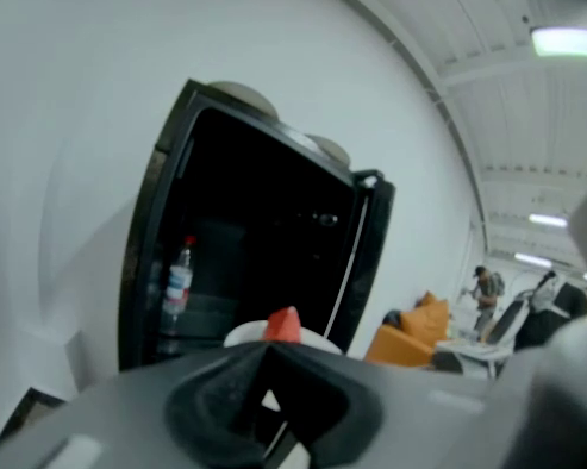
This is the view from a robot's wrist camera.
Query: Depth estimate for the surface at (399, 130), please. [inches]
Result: Its depth is about 42.8in.
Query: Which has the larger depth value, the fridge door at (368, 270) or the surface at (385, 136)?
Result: The surface at (385, 136) lies farther out.
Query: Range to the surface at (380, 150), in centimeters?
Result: I'd say 97.1cm.
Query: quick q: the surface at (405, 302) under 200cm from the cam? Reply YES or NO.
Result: YES.
